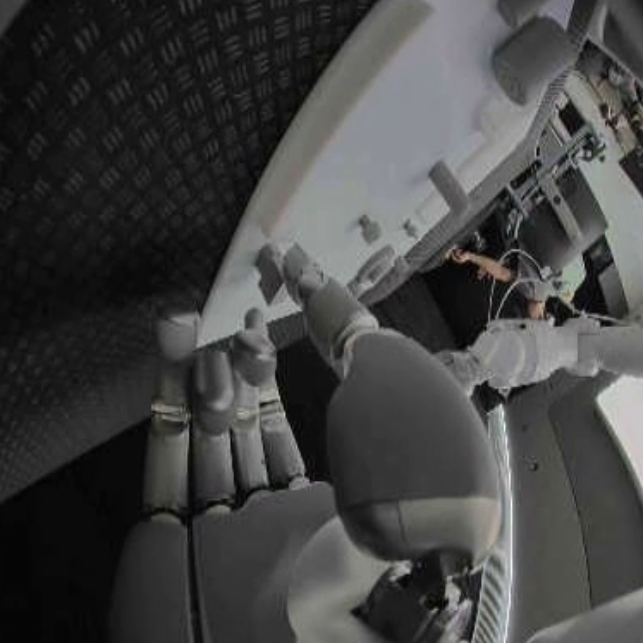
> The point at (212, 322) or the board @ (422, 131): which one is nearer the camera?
board @ (422, 131)
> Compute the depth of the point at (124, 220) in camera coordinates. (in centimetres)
6
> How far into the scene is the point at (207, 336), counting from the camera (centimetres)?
17
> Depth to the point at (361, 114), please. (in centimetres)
8
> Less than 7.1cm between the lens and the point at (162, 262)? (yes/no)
No.
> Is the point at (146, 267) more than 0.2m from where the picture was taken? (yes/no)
No.
